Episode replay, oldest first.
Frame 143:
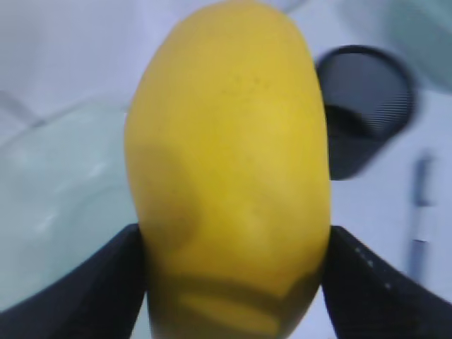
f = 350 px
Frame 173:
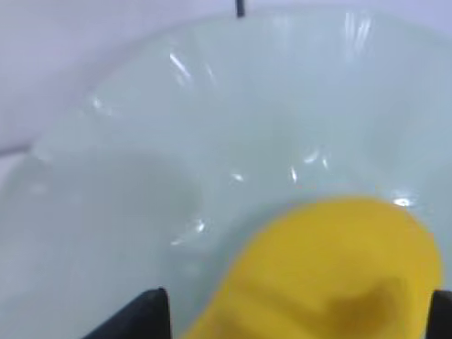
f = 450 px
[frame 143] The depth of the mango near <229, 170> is 83mm.
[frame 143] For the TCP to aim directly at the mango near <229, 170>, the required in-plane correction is 1mm to the left and 40mm up.
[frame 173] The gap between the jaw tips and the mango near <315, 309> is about 17mm.
